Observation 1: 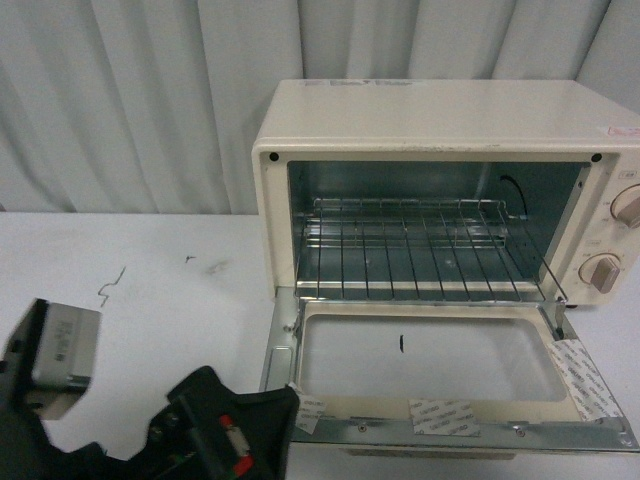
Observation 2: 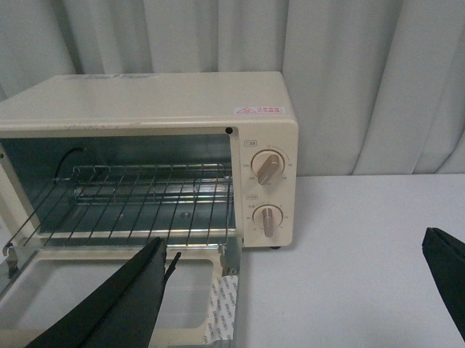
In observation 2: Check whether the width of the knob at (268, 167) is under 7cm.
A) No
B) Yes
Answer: B)
